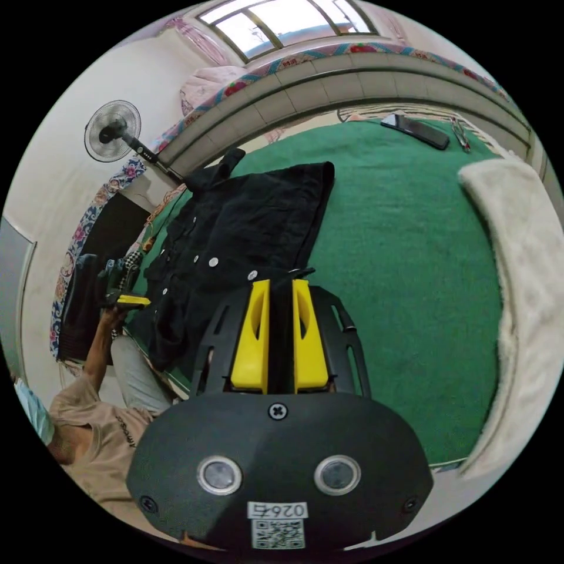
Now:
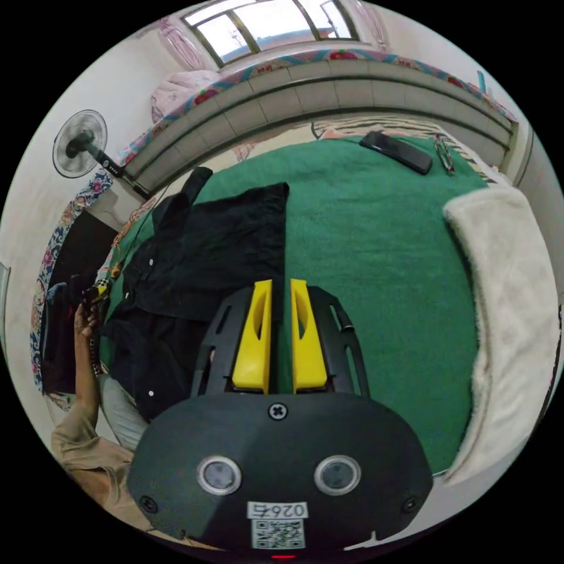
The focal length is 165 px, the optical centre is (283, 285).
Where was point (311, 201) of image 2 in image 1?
[336, 169]
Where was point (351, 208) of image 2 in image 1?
[372, 174]
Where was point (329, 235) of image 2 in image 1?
[352, 194]
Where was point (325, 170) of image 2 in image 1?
[349, 145]
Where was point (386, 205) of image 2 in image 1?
[405, 171]
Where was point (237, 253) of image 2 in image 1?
[267, 211]
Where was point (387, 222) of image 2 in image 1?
[406, 185]
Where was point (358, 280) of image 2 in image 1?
[378, 229]
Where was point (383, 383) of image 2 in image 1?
[405, 329]
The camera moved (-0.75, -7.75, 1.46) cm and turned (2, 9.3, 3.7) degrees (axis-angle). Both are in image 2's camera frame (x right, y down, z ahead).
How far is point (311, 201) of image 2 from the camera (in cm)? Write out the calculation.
Match in image 1: (336, 169)
Lens distortion: too large to triangulate
Estimated depth ~ 30.0 cm
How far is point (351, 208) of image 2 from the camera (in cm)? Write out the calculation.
Match in image 1: (372, 174)
Lens distortion: too large to triangulate
Estimated depth ~ 26.7 cm
